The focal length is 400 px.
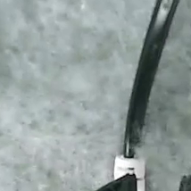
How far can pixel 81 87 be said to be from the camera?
12.6cm

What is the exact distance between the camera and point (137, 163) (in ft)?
0.422

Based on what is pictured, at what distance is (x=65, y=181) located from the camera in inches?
5.39

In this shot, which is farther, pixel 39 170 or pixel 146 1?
pixel 39 170

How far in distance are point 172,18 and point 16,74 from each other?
5.0cm

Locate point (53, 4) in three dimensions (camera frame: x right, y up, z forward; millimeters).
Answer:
(-12, 26, 121)

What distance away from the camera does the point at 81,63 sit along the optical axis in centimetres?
12.4

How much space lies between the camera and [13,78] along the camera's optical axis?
5.10 inches

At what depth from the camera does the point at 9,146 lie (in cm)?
13.7

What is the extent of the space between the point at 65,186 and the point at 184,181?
4.0 cm

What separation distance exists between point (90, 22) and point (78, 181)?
52mm

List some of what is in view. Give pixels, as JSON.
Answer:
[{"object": "black cord", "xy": [161, 27]}]

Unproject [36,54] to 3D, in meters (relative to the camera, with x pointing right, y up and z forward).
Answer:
(-0.017, 0.012, 0.126)

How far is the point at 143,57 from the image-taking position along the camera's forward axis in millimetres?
118

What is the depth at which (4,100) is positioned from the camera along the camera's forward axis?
132 millimetres
